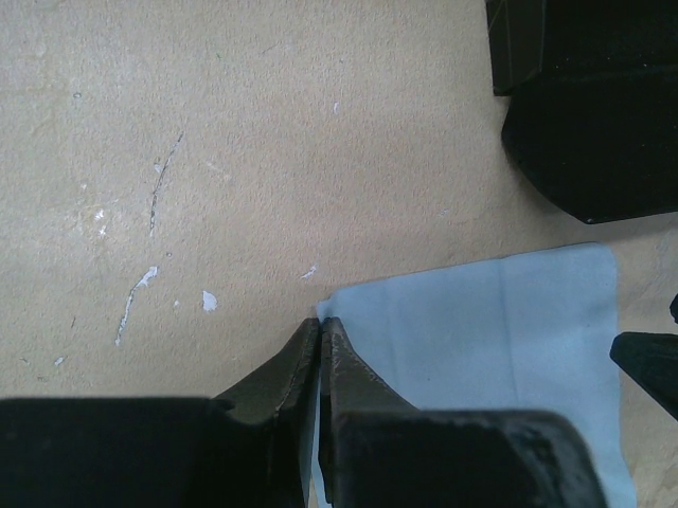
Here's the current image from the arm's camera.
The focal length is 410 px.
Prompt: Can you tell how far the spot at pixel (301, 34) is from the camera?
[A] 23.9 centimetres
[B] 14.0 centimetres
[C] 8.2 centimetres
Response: [B]

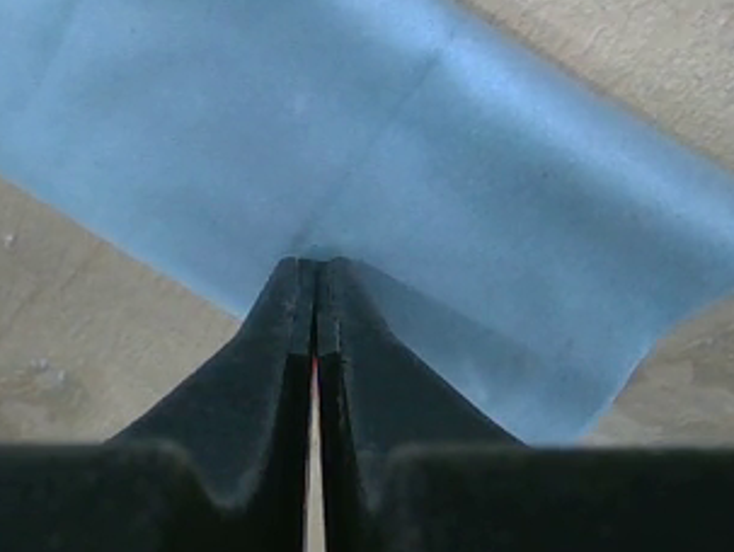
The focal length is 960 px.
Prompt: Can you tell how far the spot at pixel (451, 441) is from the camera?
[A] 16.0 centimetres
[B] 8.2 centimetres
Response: [B]

